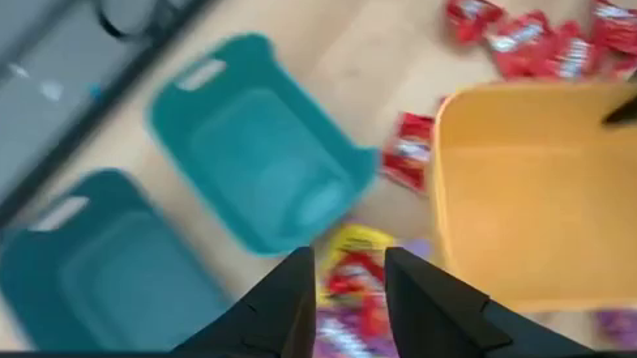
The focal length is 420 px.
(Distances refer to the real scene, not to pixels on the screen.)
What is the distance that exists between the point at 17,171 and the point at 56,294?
129.4 centimetres

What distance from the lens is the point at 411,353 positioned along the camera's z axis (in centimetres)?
8.6

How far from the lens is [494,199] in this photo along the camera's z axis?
317 millimetres

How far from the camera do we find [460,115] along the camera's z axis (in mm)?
294

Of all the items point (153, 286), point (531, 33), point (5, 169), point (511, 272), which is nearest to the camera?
point (511, 272)

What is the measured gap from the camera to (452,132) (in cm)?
30.9

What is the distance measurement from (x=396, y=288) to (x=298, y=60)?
0.441 meters

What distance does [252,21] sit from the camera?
525 millimetres

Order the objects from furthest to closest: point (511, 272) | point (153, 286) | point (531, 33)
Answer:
point (531, 33) > point (153, 286) > point (511, 272)

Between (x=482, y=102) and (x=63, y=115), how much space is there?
1569mm

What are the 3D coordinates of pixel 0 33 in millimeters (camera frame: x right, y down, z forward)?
(-1225, -560, 1621)

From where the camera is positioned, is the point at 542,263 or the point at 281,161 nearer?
the point at 542,263

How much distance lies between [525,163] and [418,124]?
133 millimetres

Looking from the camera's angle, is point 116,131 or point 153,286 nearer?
point 153,286

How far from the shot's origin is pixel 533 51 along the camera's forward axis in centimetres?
48.7

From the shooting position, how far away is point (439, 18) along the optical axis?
0.518 meters

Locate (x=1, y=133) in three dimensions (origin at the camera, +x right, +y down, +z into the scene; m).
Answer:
(-1.111, -0.158, 1.463)

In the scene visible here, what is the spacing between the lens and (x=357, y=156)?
416mm

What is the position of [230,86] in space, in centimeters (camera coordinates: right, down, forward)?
(-9.7, -10.1, 47.0)

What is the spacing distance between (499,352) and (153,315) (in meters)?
0.403

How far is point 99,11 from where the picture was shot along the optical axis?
1.343 m

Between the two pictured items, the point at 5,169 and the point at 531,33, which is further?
the point at 5,169

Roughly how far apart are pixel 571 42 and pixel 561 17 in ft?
0.156
